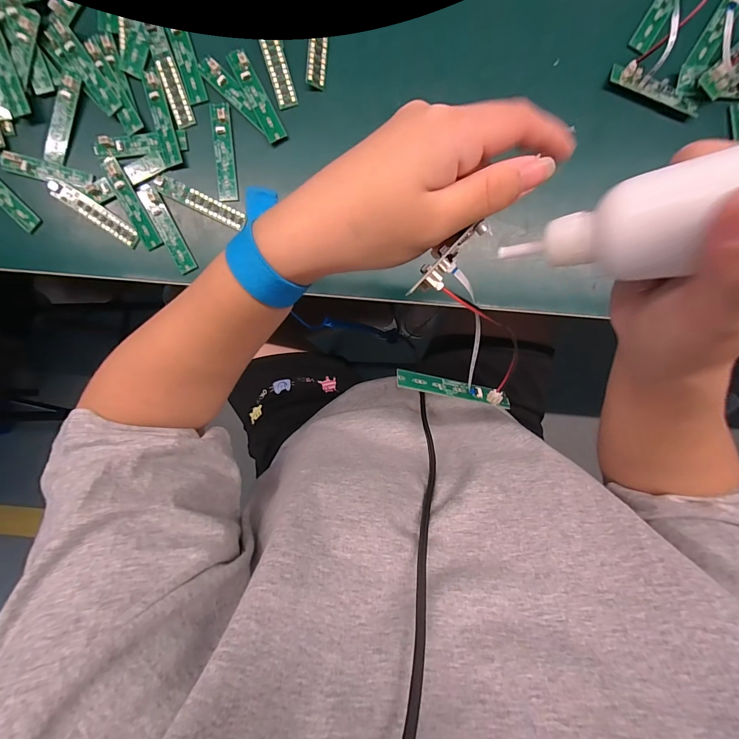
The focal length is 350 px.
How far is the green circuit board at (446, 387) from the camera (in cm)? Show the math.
Endpoints: (396, 378), (508, 400)
Actual size: about 8.2 cm
Apparent size = sqrt((508 - 396)^2 + (400 - 378)^2) = 114 px
Distance = focal length * actual size / apparent size = 350 * 8.2 / 114 = 25.2 cm
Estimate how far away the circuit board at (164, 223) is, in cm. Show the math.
Endpoints: (143, 184), (191, 272)
Actual size: about 9.5 cm
Apparent size = sqrt((191 - 143)^2 + (272 - 184)^2) = 100 px
Distance = focal length * actual size / apparent size = 350 * 9.5 / 100 = 33.2 cm
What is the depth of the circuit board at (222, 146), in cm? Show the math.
Endpoints: (219, 103), (229, 202)
Actual size: about 9.2 cm
Apparent size = sqrt((229 - 219)^2 + (202 - 103)^2) = 100 px
Distance = focal length * actual size / apparent size = 350 * 9.2 / 100 = 32.2 cm
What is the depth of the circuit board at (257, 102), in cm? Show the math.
Endpoints: (233, 51), (280, 141)
Actual size: about 9.2 cm
Apparent size = sqrt((280 - 233)^2 + (141 - 51)^2) = 102 px
Distance = focal length * actual size / apparent size = 350 * 9.2 / 102 = 31.6 cm
